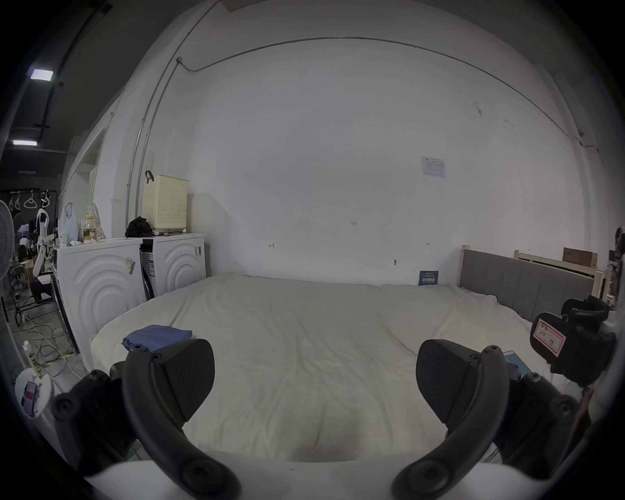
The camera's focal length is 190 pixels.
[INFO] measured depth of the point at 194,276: 1296 millimeters
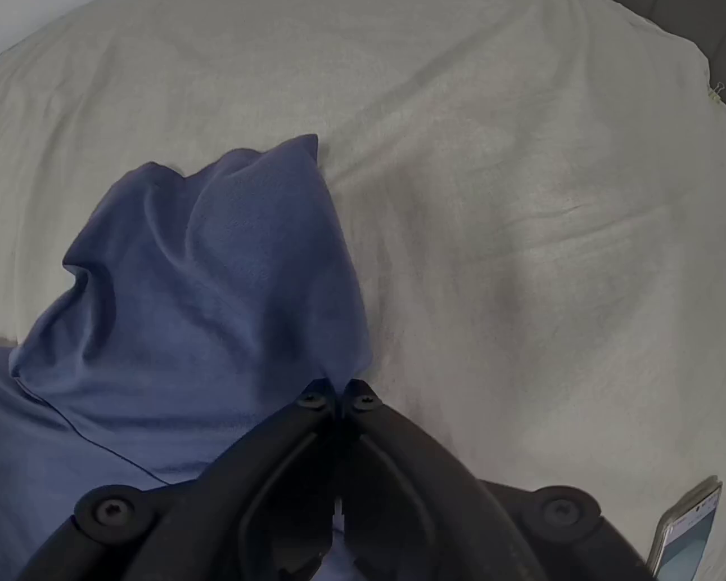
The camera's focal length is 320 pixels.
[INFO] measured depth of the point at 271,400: 122 millimeters
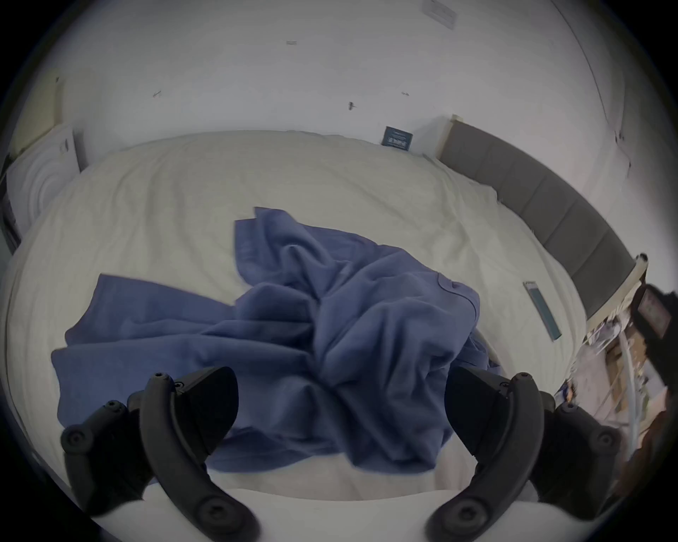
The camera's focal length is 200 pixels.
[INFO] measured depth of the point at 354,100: 753 millimeters
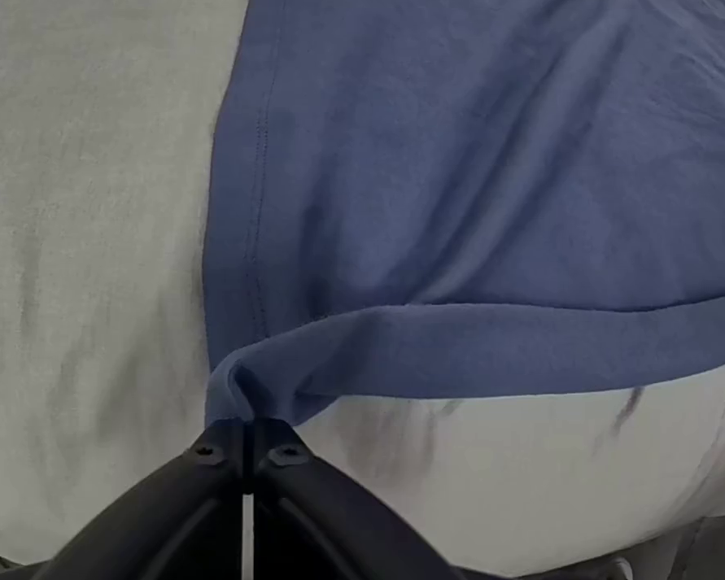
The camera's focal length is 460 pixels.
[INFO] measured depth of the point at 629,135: 215 millimeters
